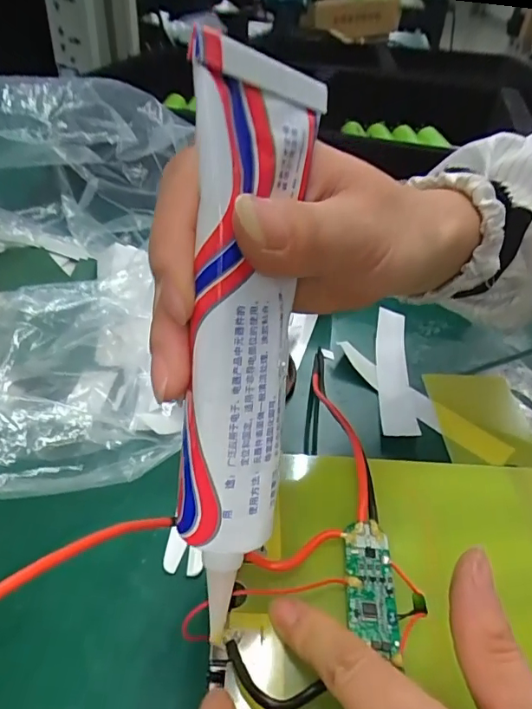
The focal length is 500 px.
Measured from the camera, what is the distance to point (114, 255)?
1.429 feet

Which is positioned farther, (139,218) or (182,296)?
(139,218)

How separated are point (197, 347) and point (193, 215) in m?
0.033

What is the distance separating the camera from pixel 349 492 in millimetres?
243

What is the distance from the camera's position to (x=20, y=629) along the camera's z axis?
23.4cm

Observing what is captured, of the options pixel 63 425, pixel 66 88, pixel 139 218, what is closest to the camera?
pixel 63 425

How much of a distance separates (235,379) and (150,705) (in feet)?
0.572

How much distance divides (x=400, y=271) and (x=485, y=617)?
0.106 metres

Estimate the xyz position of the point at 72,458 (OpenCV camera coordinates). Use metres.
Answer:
(-0.104, 0.056, 0.270)

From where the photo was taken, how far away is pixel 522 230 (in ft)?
0.803

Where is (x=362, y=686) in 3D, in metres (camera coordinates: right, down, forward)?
(0.027, 0.092, 0.139)

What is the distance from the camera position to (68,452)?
26.8 cm

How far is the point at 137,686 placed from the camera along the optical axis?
223mm

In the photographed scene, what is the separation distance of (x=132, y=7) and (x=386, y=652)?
0.781m

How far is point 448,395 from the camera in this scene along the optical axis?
1.249ft

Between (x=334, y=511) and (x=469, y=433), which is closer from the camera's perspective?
(x=334, y=511)

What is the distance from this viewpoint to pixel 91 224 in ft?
1.505

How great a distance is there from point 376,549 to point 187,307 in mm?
130

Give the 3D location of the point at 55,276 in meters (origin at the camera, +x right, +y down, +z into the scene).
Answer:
(-0.183, -0.068, 0.437)

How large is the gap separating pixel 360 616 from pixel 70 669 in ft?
0.456

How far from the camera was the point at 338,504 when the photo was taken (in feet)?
0.800

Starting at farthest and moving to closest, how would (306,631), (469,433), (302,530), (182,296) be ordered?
1. (469,433)
2. (302,530)
3. (306,631)
4. (182,296)

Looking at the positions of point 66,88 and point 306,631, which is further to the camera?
point 66,88
